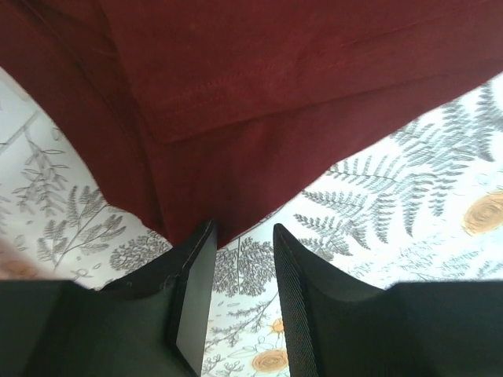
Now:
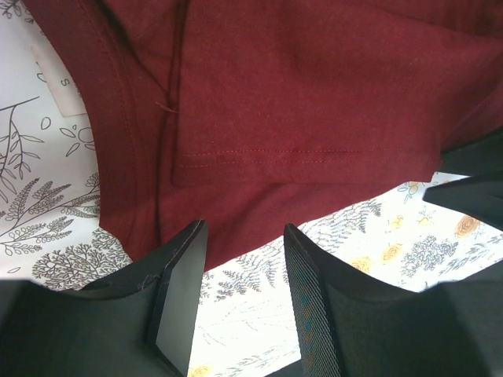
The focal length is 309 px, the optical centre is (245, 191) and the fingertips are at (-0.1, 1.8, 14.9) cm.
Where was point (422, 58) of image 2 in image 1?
out of view
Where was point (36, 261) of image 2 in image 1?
[110, 257]
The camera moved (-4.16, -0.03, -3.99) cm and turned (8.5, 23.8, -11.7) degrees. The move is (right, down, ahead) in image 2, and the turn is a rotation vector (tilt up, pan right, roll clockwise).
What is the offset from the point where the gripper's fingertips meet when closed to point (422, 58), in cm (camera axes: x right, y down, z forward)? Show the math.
In image 1: out of view, so can't triangulate
Depth ≈ 16.9 cm
Right of the camera ≈ 9.8 cm
Down from the camera ≈ -7.4 cm
From the fingertips = (right, down, depth) − fingertips = (9.8, -7.4, 16.9) − (-0.1, 1.8, 14.9) = (9.9, -9.2, 2.0) cm
Would closing now pinch that exact spot? no
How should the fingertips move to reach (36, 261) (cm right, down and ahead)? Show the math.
In image 1: (110, 257)
Lens distortion: small
With the camera's turn undone = (110, 257) rotated by (-8.5, -23.8, 11.7) degrees = (-127, 284)
Disparity in x = -127 − 36 = -163 px
Pixels from centre = -127 − 245 = -372 px
Depth = (focal length × move right − pixels from centre × move ahead) ÷ disparity = (309 × (-4.16) − (-372) × (-3.99)) ÷ (-163) = (-1285.44 − 1484.28) ÷ (-163) = -2769.72 ÷ (-163) = 17.0 cm
Right of the camera = (x − centre x) × depth ÷ focal length = (36 − 245) × 17.0 ÷ 309 = -11.5 cm
Down from the camera = (y − centre y) × depth ÷ focal length = (261 − 191) × 17.0 ÷ 309 = 3.9 cm
From the fingertips = (right, down, depth) − fingertips = (-11.5, 3.9, 17.0) − (-0.1, 1.8, 14.9) = (-11.4, 2.1, 2.1) cm
Would closing now pinch that exact spot? no
